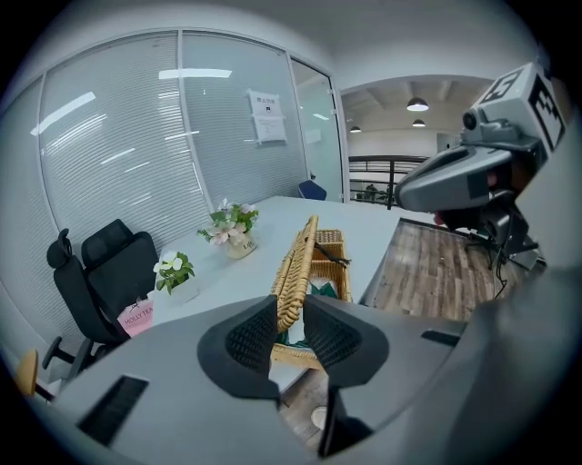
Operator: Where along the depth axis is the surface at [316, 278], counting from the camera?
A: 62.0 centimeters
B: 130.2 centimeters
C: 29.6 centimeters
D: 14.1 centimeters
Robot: C: 29.6 centimeters
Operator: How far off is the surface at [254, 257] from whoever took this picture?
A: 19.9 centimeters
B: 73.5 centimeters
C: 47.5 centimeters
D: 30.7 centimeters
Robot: C: 47.5 centimeters
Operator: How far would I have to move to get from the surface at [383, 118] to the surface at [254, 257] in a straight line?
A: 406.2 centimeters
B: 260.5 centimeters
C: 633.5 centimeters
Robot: A: 406.2 centimeters
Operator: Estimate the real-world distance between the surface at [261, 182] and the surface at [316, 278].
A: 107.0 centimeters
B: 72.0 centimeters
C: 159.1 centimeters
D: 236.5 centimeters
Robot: A: 107.0 centimeters
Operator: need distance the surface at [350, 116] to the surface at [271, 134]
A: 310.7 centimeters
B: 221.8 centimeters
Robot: A: 310.7 centimeters
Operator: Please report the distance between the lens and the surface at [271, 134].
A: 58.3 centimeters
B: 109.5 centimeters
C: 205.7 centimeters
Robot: B: 109.5 centimeters
